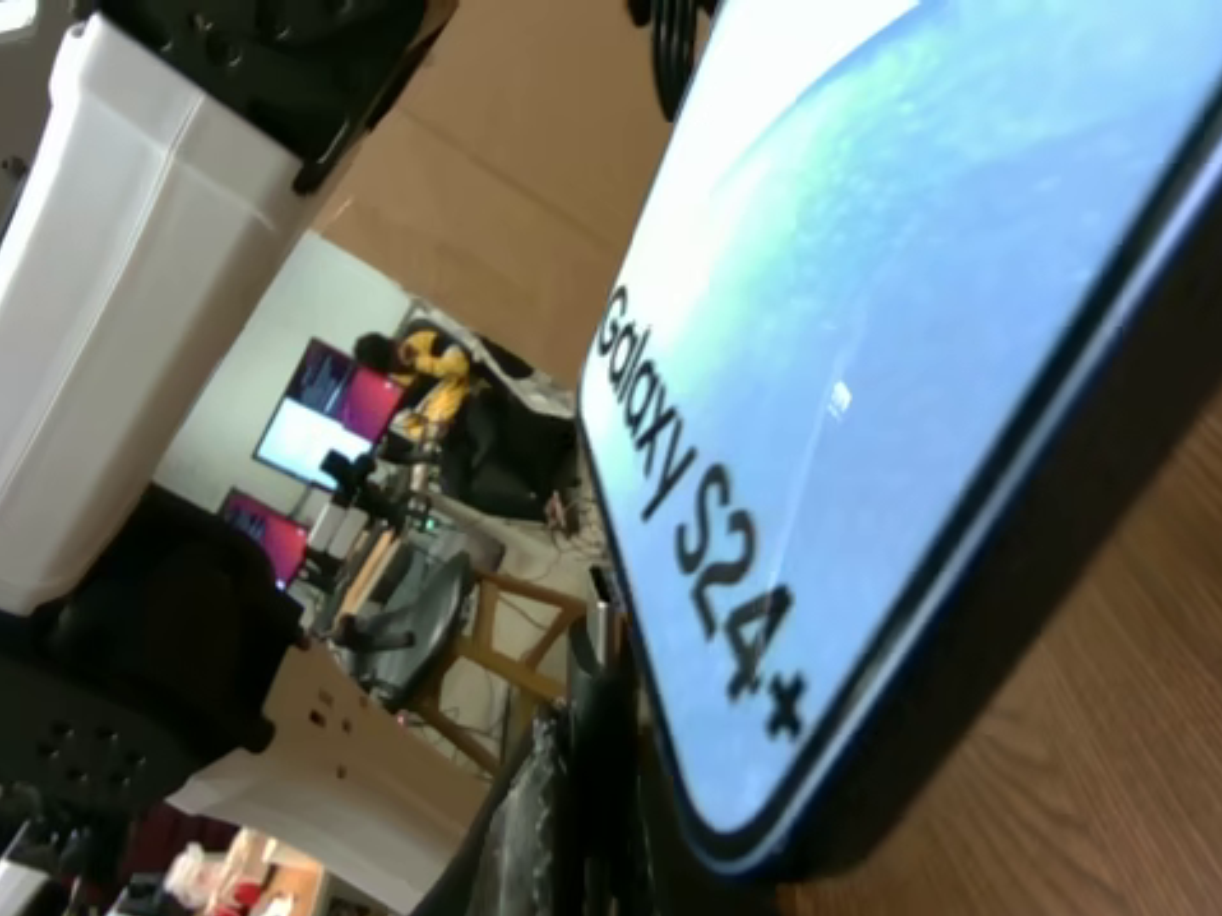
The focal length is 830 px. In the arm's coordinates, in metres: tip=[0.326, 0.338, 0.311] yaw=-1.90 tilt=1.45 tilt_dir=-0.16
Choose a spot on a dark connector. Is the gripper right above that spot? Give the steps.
Dark connector: at (593, 782)
Where the gripper would land: below the image
Offset right in the image ≈ 0.008 m
Offset up in the image ≈ -0.011 m (measured parallel to the ground, though from here the point appears above the landing spot)
Image right, in the arm's axes = (cos(yaw), sin(yaw)) = (cos(-1.90), sin(-1.90)) = (-0.323, -0.946)
Image up, in the arm's axes = (-sin(yaw), cos(yaw)) = (0.946, -0.323)
Move = offset right × image right + offset up × image up = 0.008 × (-0.323, -0.946) + (-0.011) × (0.946, -0.323) = (-0.013, -0.004) m
New position = tip + move = (0.326, 0.338) + (-0.013, -0.004) = (0.313, 0.334) m
Length of the move = √((-0.013)² + (-0.004)²) = 0.014 m
Lined up (within 0.02 m)? 0.014 < 0.02, so yes
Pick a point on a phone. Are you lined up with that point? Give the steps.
Phone: at (889, 384)
Where the gripper would land: below the image
Offset right in the image ≈ 0.057 m
Offset up in the image ≈ -0.016 m (measured parallel to the ground, though from here the point appears above the landing spot)
Image right, in the arm's axes = (cos(yaw), sin(yaw)) = (cos(-1.90), sin(-1.90)) = (-0.323, -0.946)
Image up, in the arm's axes = (-sin(yaw), cos(yaw)) = (0.946, -0.323)
Move = offset right × image right + offset up × image up = 0.057 × (-0.323, -0.946) + (-0.016) × (0.946, -0.323) = (-0.034, -0.049) m
New position = tip + move = (0.326, 0.338) + (-0.034, -0.049) = (0.292, 0.289) m
Length of the move = √((-0.034)² + (-0.049)²) = 0.060 m
Lined up (within 0.02 m)? 0.060 ≥ 0.02, so no
